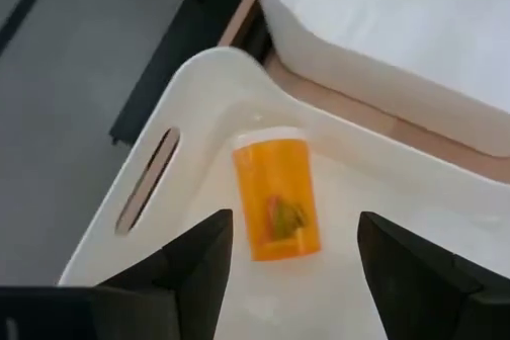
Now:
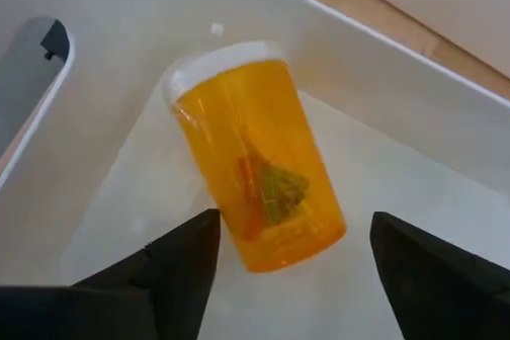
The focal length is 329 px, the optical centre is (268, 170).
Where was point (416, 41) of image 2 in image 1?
[384, 121]
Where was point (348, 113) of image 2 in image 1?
[342, 177]
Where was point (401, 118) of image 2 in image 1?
[379, 177]
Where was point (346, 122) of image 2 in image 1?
[341, 184]
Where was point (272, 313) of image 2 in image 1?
[303, 324]
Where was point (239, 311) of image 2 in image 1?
[279, 324]
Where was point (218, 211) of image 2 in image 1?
on the gripper
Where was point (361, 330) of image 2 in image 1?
[370, 334]
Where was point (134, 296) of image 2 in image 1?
on the gripper
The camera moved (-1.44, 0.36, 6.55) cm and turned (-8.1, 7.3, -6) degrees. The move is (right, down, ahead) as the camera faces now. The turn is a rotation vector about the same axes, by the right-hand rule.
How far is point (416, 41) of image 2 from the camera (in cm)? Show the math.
Match in image 1: (384, 121)
Lens distortion: small
Without the rotation = (384, 121) rotated by (8.1, -7.3, 6) degrees = (348, 85)
Disparity in x = 348 - 416 = -68 px
Pixels from centre = 348 - 268 = 80 px
Depth = (focal length · move right - pixels from centre · move ahead) / disparity = (329 · (-1.44) - 80 · 6.55) / (-68) = (-473.76 - 524) / (-68) = -997.76 / (-68) = 14.7 cm
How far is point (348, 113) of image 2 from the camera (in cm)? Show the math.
Match in image 1: (342, 177)
Lens distortion: small
Without the rotation = (342, 177) rotated by (8.1, -7.3, 6) degrees = (301, 136)
Disparity in x = 301 - 348 = -47 px
Pixels from centre = 301 - 268 = 33 px
Depth = (focal length · move right - pixels from centre · move ahead) / disparity = (329 · (-1.44) - 33 · 6.55) / (-47) = (-473.76 - 216.15) / (-47) = -689.91 / (-47) = 14.7 cm
